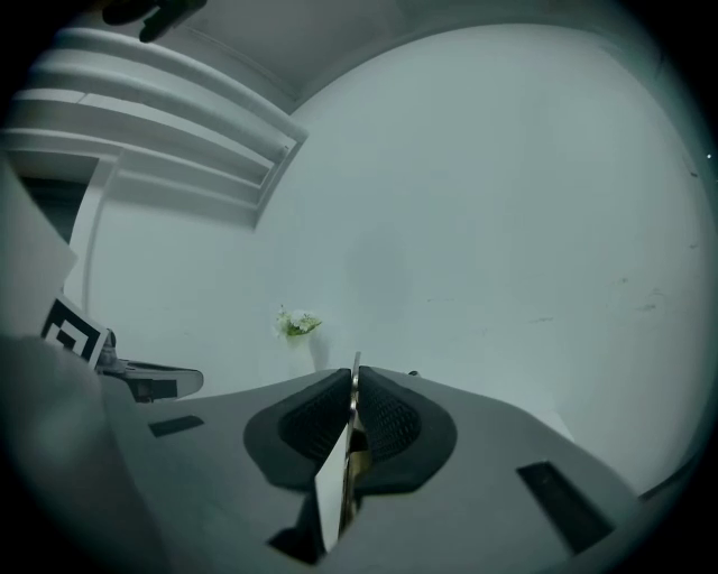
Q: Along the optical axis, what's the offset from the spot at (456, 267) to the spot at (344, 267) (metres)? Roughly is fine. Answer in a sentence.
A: The spot at (344, 267) is 0.19 m farther back.
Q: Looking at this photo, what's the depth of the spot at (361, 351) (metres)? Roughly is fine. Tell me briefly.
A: 0.53 m, roughly.
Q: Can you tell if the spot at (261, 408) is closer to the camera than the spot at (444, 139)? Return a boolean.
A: true
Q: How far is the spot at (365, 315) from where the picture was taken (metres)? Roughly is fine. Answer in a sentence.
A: I'd estimate 0.53 m.
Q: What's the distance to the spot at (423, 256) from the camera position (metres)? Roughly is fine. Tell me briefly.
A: About 0.45 m.
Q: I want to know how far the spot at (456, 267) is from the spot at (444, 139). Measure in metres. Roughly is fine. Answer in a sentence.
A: The distance is about 0.41 m.
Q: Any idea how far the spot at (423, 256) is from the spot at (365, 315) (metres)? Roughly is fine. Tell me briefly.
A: Around 0.25 m.
